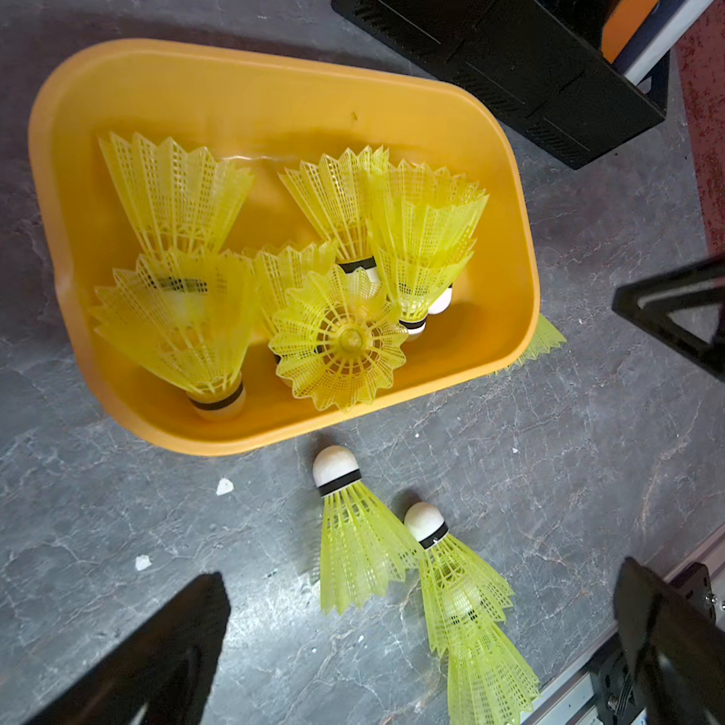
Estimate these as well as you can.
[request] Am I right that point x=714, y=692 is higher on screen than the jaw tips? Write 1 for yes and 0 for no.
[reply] 0
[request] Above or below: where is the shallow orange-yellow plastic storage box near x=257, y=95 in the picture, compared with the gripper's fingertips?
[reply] above
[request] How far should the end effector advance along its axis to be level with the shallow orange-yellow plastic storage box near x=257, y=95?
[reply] 0.176 meters
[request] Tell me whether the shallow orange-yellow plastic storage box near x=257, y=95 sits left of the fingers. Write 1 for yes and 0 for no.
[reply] 1
